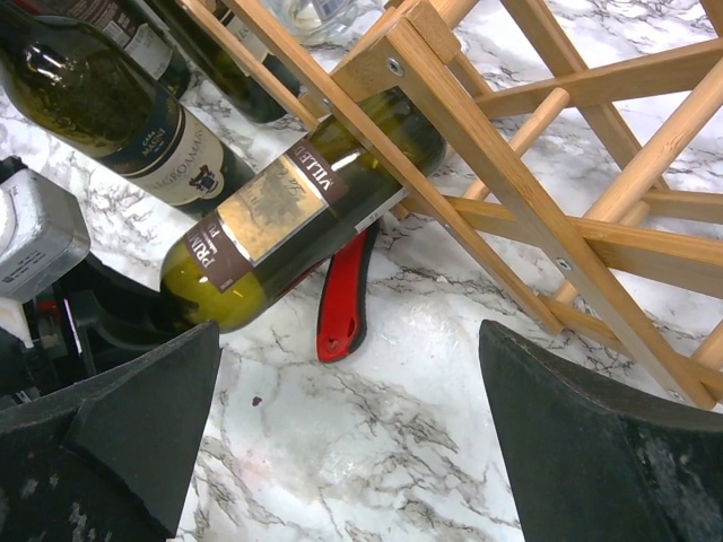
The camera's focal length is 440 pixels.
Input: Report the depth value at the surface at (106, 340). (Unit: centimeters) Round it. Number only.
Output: 23
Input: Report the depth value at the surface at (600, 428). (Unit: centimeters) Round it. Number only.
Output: 7
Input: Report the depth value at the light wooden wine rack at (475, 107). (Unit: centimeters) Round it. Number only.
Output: 15
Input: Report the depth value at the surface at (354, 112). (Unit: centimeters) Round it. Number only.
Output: 24
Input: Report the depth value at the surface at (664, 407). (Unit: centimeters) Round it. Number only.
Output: 8
